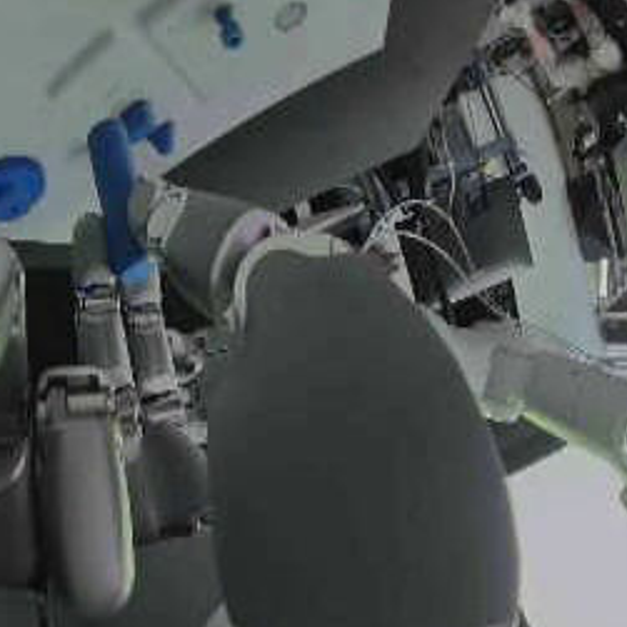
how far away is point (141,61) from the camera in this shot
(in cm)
16.4 centimeters.

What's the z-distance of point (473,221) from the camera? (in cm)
148.7 centimeters.

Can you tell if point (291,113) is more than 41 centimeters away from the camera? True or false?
False.

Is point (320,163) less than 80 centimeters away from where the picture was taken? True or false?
True.

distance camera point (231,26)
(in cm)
15.8 centimeters.

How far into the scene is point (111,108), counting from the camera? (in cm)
18.0 centimeters.

